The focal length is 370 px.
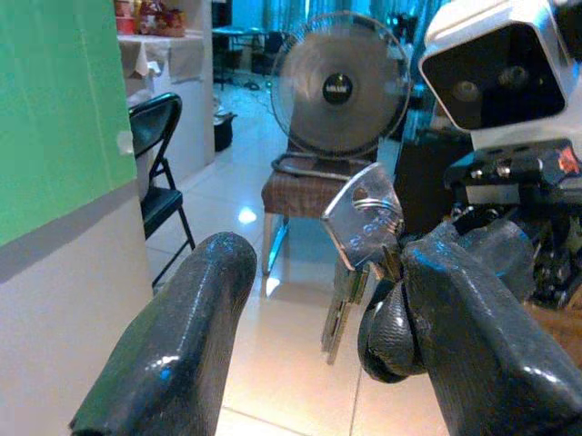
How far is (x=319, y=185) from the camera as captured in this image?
1173mm

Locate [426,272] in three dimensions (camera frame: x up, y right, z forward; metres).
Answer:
(-0.012, 0.030, 0.084)

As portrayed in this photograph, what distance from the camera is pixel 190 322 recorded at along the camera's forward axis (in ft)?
0.207

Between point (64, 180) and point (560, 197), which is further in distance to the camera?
point (64, 180)

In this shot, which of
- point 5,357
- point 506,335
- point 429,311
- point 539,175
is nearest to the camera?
point 506,335

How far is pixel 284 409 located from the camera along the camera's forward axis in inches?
35.95

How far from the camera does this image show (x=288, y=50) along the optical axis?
1.149 m

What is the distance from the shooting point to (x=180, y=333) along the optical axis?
6.1cm

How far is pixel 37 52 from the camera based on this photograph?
49.8cm

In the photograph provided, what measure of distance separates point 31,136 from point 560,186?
608mm

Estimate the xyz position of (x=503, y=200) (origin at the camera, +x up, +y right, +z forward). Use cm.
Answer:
(0.8, 8.3, 14.7)

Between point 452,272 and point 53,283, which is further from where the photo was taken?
point 53,283

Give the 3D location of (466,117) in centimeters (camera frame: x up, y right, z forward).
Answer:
(4.3, 7.2, 15.3)

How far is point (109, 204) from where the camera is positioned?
2.322 ft

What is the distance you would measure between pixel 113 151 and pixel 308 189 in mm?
634

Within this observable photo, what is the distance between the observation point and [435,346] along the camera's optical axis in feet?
0.260

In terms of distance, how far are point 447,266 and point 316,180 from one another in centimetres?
113.1

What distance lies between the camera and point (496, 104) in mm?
141

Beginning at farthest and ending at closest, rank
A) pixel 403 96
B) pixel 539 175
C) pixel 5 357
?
1. pixel 403 96
2. pixel 5 357
3. pixel 539 175

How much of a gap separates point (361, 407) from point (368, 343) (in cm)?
94.7

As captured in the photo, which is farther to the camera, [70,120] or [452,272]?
[70,120]

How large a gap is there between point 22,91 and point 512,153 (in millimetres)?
583
